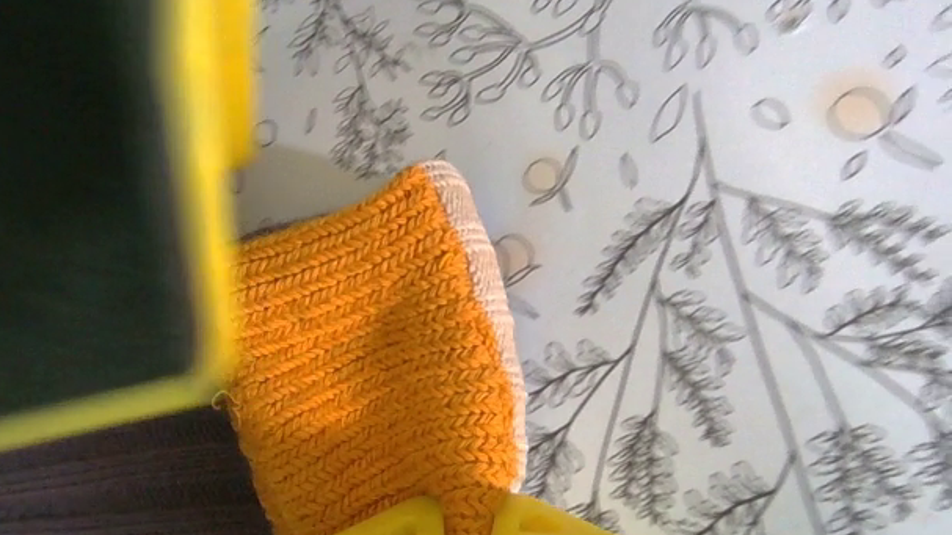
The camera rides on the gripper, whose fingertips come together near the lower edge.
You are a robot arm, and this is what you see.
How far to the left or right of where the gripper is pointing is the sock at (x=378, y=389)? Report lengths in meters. 0.014 metres left
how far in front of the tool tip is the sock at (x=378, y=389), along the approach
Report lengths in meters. about 0.013 metres
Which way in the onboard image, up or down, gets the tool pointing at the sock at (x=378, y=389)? up
